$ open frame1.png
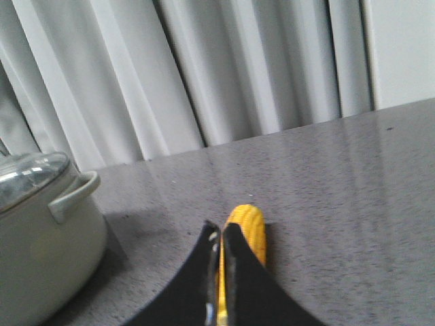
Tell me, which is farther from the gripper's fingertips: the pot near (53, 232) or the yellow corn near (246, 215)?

pot

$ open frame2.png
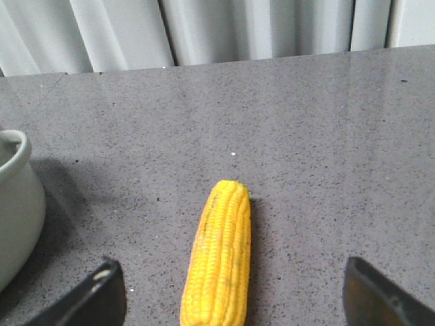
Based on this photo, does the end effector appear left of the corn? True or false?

false

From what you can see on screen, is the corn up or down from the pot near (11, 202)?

down

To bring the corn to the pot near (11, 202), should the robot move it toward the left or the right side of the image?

left

